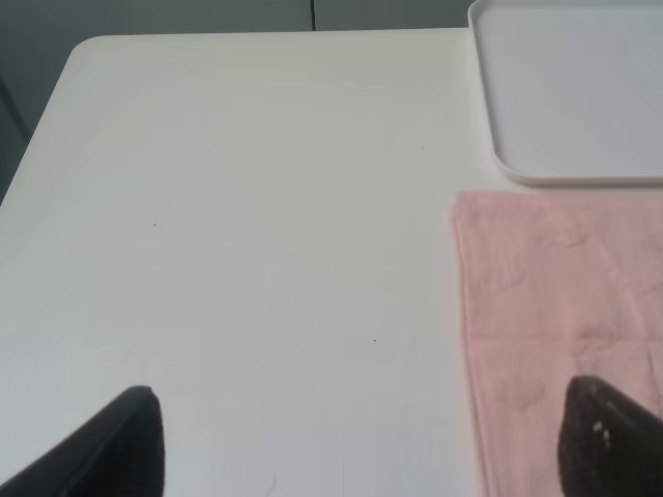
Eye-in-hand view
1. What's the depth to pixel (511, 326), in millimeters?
approximately 436 millimeters
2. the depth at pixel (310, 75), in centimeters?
approximately 63.0 centimeters
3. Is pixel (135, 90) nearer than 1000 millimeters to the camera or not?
yes
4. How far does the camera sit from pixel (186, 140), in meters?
approximately 0.569 meters
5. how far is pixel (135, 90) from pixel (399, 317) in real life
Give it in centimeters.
approximately 35.7 centimeters
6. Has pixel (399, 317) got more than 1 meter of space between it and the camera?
no
